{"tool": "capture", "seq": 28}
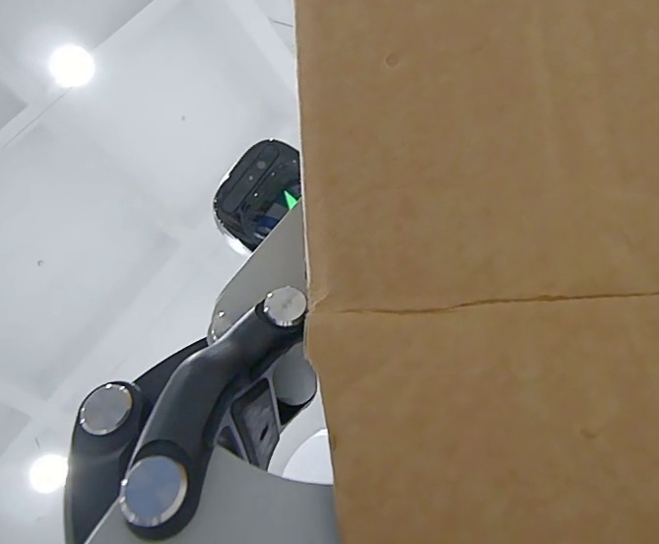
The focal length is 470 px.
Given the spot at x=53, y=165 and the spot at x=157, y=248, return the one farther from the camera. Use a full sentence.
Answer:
Of the two, the spot at x=53, y=165 and the spot at x=157, y=248, the farther is the spot at x=157, y=248.
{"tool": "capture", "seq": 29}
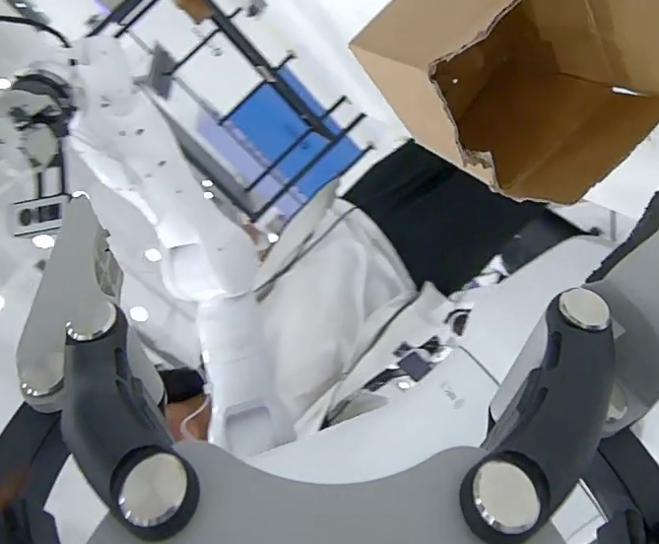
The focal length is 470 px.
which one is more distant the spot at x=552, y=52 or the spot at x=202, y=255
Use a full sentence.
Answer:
Between the spot at x=552, y=52 and the spot at x=202, y=255, the greater distance from the camera belongs to the spot at x=202, y=255.
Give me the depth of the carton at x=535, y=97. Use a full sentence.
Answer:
The picture puts the carton at x=535, y=97 at a depth of 0.25 metres.
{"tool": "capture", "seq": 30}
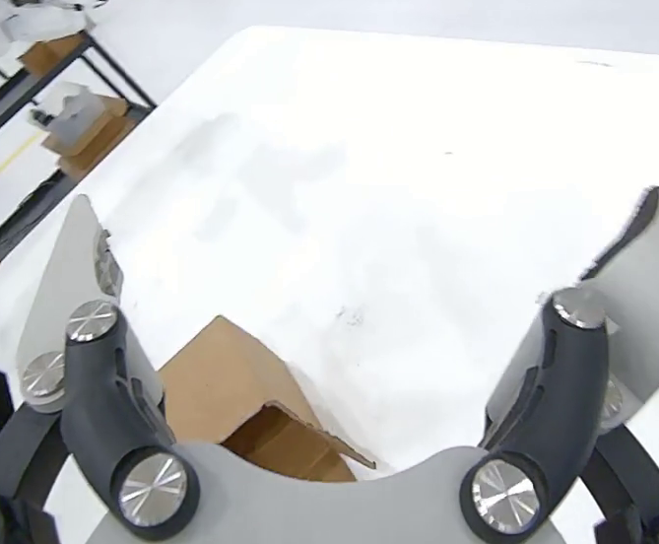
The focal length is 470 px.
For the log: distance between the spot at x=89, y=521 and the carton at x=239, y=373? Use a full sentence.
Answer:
From the spot at x=89, y=521 to the carton at x=239, y=373 it is 0.21 metres.
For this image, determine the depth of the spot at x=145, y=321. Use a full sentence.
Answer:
The distance between the lens and the spot at x=145, y=321 is 0.49 metres.
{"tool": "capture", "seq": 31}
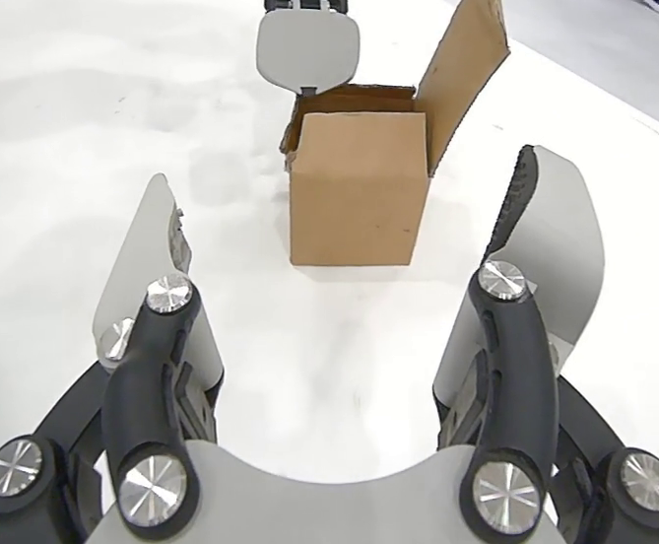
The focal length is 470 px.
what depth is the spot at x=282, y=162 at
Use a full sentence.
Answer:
The depth of the spot at x=282, y=162 is 0.38 metres.
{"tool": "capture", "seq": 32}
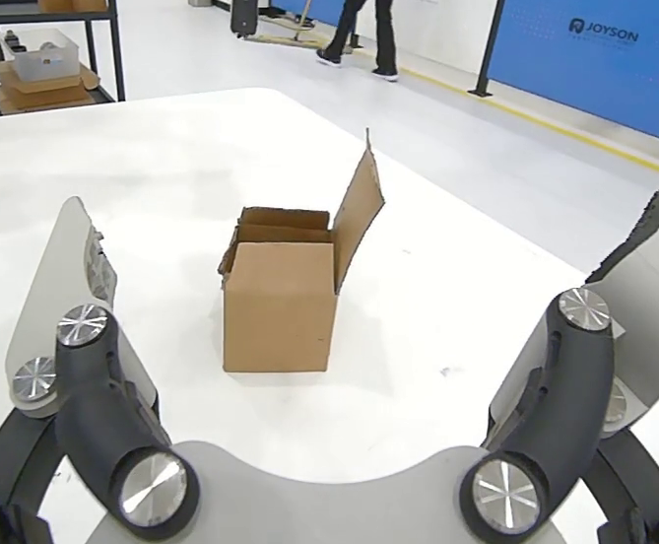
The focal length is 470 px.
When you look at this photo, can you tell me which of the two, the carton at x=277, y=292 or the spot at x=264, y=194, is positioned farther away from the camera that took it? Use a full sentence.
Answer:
Between the spot at x=264, y=194 and the carton at x=277, y=292, the one that lies farther from the camera is the spot at x=264, y=194.
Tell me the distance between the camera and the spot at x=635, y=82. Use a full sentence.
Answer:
As far as I can tell, the spot at x=635, y=82 is 2.42 metres from the camera.
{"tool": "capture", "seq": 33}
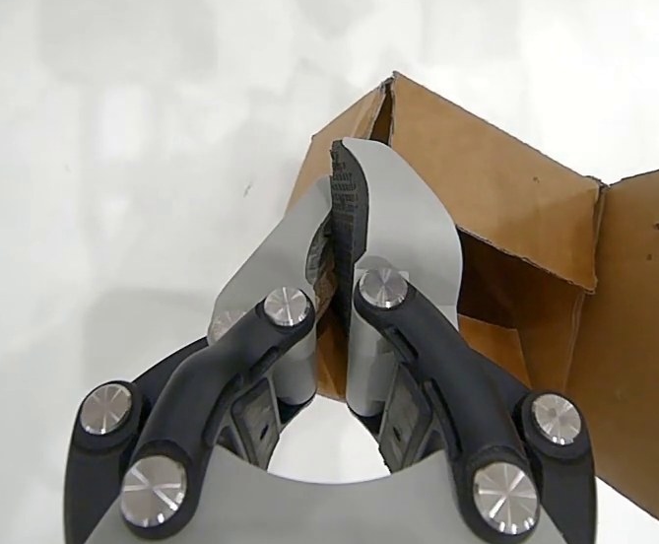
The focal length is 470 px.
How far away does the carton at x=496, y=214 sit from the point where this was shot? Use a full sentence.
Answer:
The carton at x=496, y=214 sits 0.12 metres from the camera.
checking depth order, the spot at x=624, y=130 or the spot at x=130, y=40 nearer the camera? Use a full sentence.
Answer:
Out of the spot at x=624, y=130 and the spot at x=130, y=40, closest to the camera is the spot at x=130, y=40.
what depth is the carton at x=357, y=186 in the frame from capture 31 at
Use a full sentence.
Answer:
The camera sees the carton at x=357, y=186 in the frame from capture 31 at a depth of 0.26 metres.
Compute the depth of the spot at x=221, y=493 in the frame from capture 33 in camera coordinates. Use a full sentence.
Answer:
The spot at x=221, y=493 in the frame from capture 33 has a depth from the camera of 0.07 metres.
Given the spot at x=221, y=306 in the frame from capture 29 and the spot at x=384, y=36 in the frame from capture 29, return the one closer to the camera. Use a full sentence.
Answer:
Checking the spot at x=221, y=306 in the frame from capture 29 against the spot at x=384, y=36 in the frame from capture 29, the one with less depth is the spot at x=384, y=36 in the frame from capture 29.
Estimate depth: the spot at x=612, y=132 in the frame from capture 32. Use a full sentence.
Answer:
In camera coordinates, the spot at x=612, y=132 in the frame from capture 32 has a depth of 2.77 metres.
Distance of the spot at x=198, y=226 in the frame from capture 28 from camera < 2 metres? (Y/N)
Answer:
N
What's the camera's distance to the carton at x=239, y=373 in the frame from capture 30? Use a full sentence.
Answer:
The carton at x=239, y=373 in the frame from capture 30 is at a depth of 0.29 metres.
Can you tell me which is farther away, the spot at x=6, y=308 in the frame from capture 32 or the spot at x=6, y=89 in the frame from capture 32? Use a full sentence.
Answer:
Of the two, the spot at x=6, y=308 in the frame from capture 32 and the spot at x=6, y=89 in the frame from capture 32, the farther is the spot at x=6, y=89 in the frame from capture 32.
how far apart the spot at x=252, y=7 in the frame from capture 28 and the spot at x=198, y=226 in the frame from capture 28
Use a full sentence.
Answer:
In the real scene, the spot at x=252, y=7 in the frame from capture 28 and the spot at x=198, y=226 in the frame from capture 28 are separated by 2.17 metres, point to point.
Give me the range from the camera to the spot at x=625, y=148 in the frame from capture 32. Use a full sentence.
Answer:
Measured from the camera, the spot at x=625, y=148 in the frame from capture 32 is 2.59 metres away.
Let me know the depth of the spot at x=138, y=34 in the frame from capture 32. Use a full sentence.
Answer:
The picture puts the spot at x=138, y=34 in the frame from capture 32 at a depth of 3.12 metres.
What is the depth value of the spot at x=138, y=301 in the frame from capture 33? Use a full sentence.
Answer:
Looking through the camera, the spot at x=138, y=301 in the frame from capture 33 is about 0.20 metres away.
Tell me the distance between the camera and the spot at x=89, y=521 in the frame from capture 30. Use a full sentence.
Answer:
The camera sees the spot at x=89, y=521 in the frame from capture 30 at a depth of 0.40 metres.
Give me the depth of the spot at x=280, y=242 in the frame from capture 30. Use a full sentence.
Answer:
Along the camera's viewing axis, the spot at x=280, y=242 in the frame from capture 30 is 0.45 metres out.
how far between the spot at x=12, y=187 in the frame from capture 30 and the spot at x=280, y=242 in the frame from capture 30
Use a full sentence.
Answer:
In the real scene, the spot at x=12, y=187 in the frame from capture 30 and the spot at x=280, y=242 in the frame from capture 30 are separated by 2.71 metres, point to point.
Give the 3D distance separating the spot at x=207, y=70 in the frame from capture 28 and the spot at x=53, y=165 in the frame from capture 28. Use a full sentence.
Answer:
The straight-line distance between the spot at x=207, y=70 in the frame from capture 28 and the spot at x=53, y=165 in the frame from capture 28 is 1.55 metres.
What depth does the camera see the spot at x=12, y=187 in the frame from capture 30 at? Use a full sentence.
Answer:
The depth of the spot at x=12, y=187 in the frame from capture 30 is 2.53 metres.
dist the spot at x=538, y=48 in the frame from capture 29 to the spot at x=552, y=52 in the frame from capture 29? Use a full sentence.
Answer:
From the spot at x=538, y=48 in the frame from capture 29 to the spot at x=552, y=52 in the frame from capture 29 it is 0.01 metres.
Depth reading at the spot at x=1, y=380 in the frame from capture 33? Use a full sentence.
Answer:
From where the picture was taken, the spot at x=1, y=380 in the frame from capture 33 is about 0.19 metres away.
